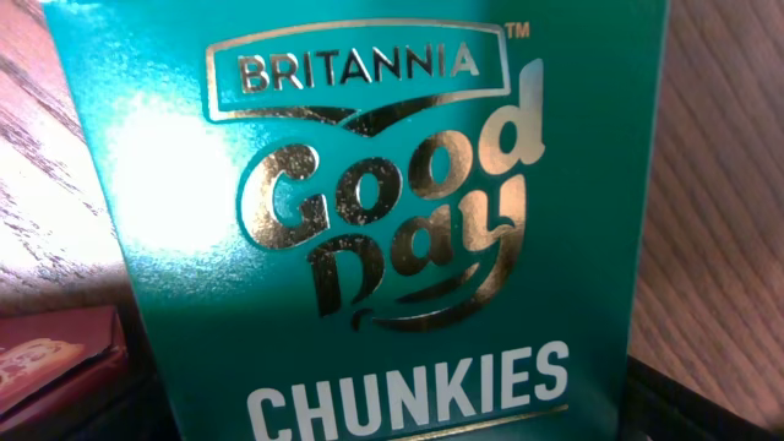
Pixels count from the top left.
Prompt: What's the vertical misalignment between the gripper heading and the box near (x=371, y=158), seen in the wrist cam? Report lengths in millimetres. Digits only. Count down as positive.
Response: -54

